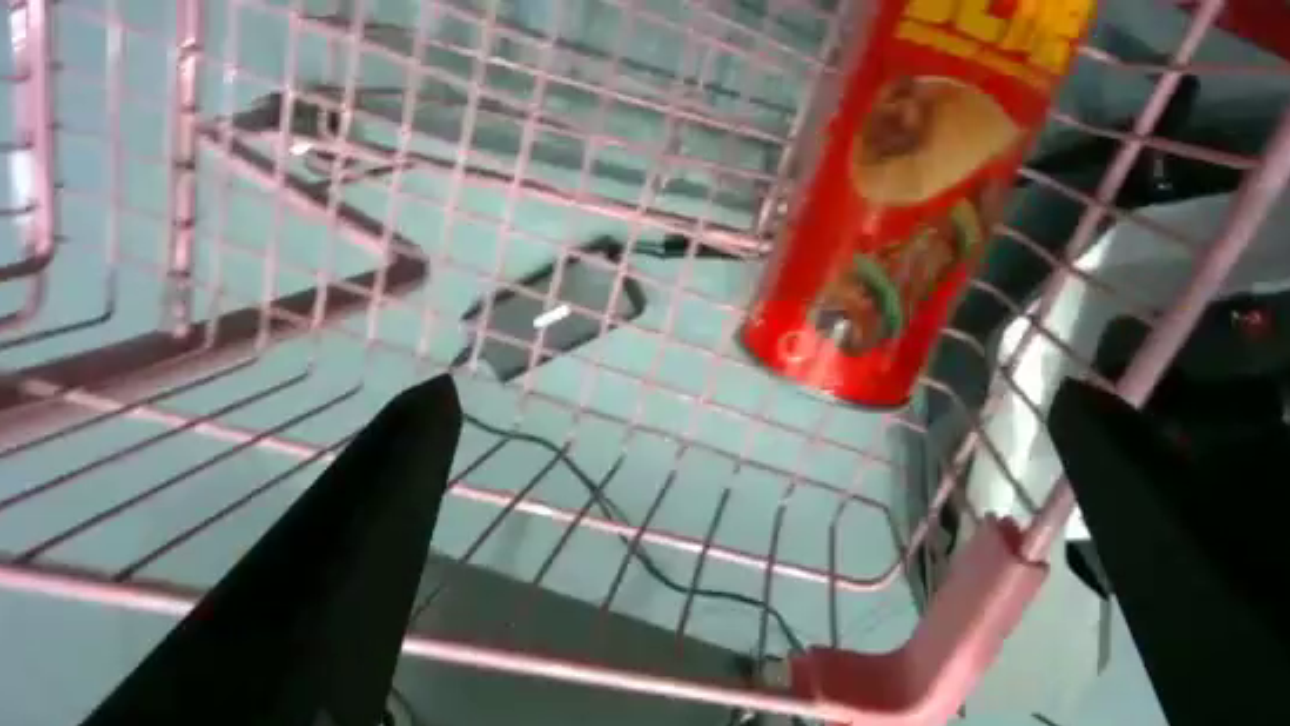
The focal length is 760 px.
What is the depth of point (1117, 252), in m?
0.668
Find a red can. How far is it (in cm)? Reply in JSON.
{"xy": [962, 66], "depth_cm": 21.2}
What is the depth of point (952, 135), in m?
0.219
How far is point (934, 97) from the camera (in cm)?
21.6
